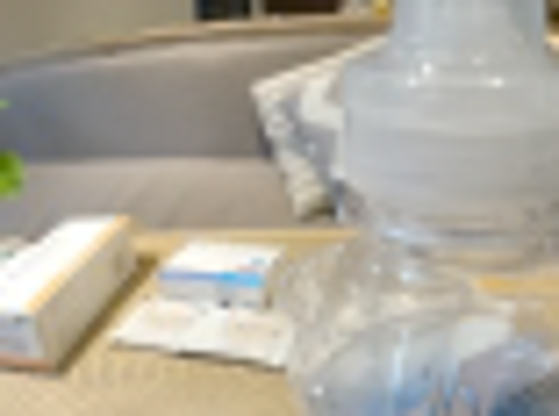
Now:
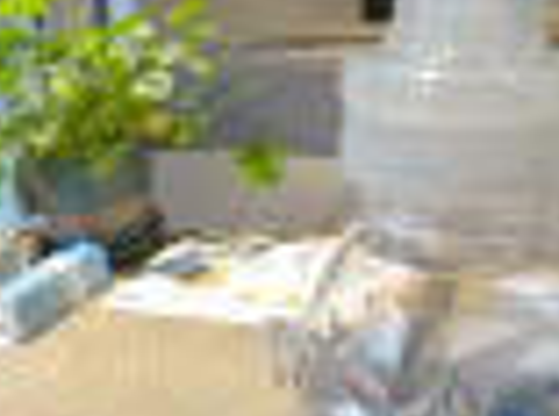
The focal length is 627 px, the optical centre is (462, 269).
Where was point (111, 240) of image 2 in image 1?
out of view
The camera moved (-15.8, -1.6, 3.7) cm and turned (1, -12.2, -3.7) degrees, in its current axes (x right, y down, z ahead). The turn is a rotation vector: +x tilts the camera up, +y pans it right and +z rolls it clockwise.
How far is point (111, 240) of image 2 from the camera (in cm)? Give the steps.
Same point in image 1: out of view, so can't triangulate
Estimated depth ≈ 56.0 cm
